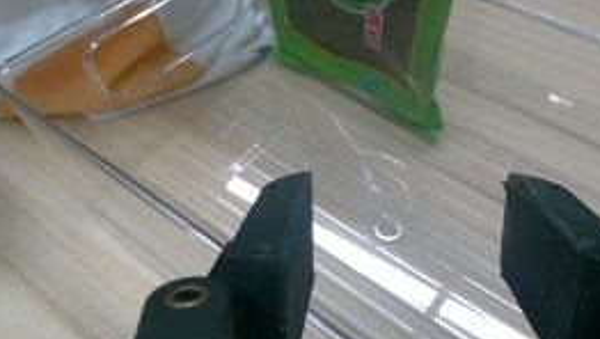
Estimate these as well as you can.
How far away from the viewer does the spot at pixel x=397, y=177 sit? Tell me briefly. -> It's about 24 cm away.
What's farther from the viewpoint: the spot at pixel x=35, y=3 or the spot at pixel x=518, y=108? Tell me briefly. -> I'd go with the spot at pixel x=518, y=108.
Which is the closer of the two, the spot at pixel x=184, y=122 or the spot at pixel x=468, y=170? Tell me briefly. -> The spot at pixel x=468, y=170, it seems.
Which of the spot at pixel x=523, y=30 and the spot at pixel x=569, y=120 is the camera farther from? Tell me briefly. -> Probably the spot at pixel x=523, y=30.
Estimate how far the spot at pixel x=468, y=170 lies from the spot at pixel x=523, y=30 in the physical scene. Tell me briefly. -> Best guess: 13 cm.
